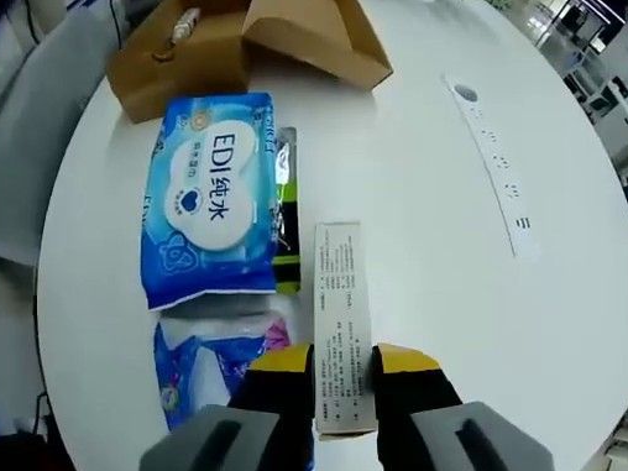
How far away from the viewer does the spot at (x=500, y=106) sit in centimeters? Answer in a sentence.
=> The camera is 30.1 cm from the spot at (x=500, y=106).
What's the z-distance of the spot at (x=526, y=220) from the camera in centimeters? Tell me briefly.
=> Looks like 23.6 cm.
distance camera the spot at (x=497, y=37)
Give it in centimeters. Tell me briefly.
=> Estimated at 42.5 cm.
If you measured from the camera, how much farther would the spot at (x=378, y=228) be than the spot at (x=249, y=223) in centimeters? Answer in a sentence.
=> I'd say 4.6 cm.
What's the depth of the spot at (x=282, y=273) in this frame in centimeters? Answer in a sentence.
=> I'd say 19.8 cm.
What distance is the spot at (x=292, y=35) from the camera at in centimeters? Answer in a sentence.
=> Its depth is about 17.5 cm.
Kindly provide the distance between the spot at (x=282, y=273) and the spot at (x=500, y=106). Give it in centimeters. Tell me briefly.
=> About 41.0 cm apart.
